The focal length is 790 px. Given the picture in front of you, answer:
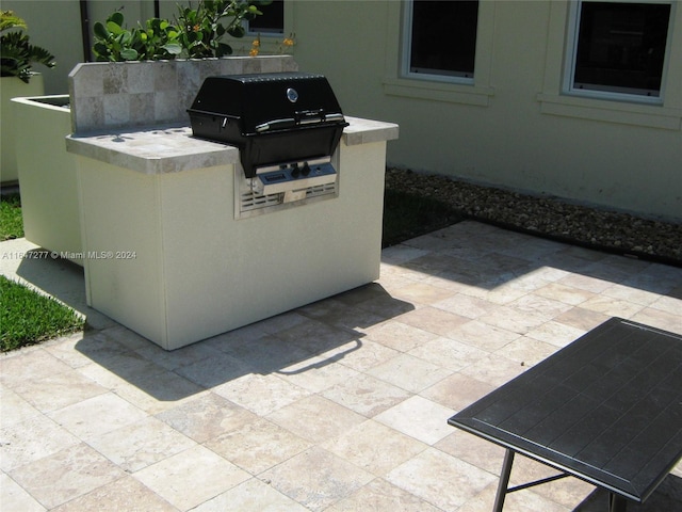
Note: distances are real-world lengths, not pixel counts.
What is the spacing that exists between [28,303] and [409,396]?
2508mm

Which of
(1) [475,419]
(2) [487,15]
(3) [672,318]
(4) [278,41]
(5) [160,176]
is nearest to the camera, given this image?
(1) [475,419]

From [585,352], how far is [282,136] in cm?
213

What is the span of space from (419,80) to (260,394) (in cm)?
537

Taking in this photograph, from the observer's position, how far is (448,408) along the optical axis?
13.3ft

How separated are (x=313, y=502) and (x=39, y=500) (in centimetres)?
110

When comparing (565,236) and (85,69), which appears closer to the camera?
(85,69)

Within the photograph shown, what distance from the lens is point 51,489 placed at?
10.8ft

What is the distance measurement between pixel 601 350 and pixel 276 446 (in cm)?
152

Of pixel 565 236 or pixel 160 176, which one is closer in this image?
pixel 160 176

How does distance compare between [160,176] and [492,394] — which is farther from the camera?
[160,176]

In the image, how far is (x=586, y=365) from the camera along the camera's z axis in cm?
333

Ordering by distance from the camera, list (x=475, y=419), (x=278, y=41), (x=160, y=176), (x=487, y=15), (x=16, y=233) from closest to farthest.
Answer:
(x=475, y=419) < (x=160, y=176) < (x=16, y=233) < (x=487, y=15) < (x=278, y=41)

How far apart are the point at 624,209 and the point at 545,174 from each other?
2.86 feet

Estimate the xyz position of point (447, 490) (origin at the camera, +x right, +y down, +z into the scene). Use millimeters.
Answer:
(450, 992, 3371)

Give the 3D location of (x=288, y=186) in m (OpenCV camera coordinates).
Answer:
(-0.32, -0.42, 4.75)

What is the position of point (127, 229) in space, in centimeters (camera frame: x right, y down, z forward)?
(-124, -15, 461)

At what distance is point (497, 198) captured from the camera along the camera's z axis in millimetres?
7902

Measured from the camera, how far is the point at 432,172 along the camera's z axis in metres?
8.78

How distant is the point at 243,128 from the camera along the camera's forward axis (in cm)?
448

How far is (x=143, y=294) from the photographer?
4.64 metres

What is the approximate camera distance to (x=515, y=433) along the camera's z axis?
2.79 metres

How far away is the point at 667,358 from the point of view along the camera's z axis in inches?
135
